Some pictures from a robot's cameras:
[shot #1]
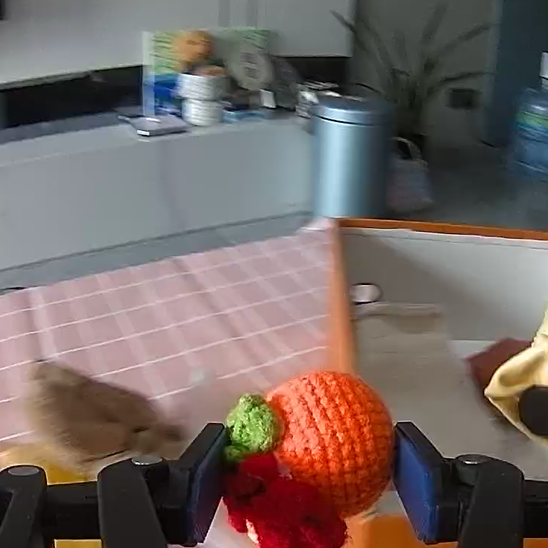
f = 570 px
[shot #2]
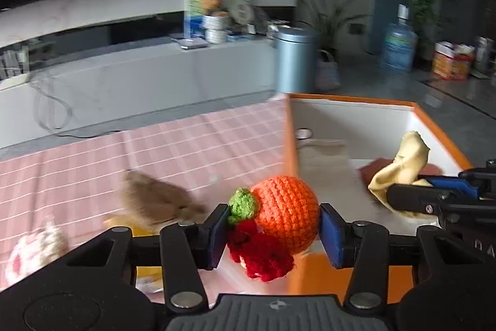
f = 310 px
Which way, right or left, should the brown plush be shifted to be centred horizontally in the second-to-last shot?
right
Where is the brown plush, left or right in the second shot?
left
